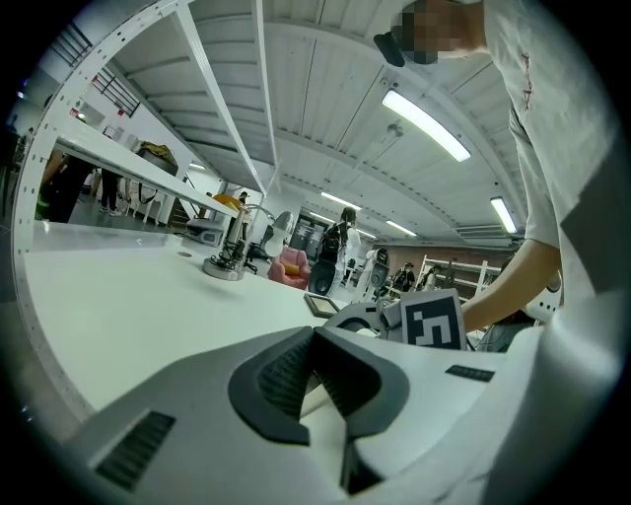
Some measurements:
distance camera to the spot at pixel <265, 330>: 265 millimeters
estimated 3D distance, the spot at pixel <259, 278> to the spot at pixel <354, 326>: 466 millimeters
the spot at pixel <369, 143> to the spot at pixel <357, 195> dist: 2086 millimeters
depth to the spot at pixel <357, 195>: 4104 millimeters
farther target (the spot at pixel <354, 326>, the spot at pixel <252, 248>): the spot at pixel <252, 248>
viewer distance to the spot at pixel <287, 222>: 388 millimeters
